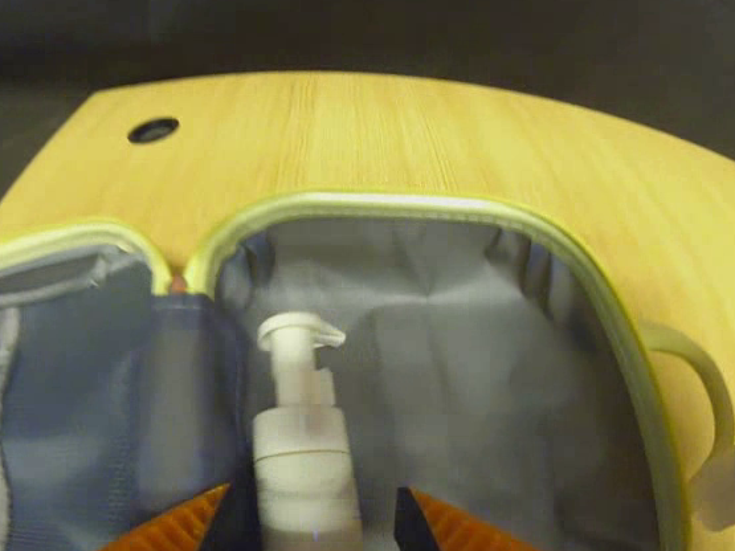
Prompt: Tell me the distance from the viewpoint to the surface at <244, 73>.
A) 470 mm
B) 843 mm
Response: A)

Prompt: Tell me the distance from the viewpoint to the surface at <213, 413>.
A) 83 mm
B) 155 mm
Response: B)

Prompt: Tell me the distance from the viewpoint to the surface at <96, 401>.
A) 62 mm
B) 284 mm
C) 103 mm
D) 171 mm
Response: D)

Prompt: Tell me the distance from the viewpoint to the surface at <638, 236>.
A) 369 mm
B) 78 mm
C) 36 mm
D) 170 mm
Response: A)

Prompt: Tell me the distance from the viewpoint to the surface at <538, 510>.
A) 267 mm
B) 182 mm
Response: B)

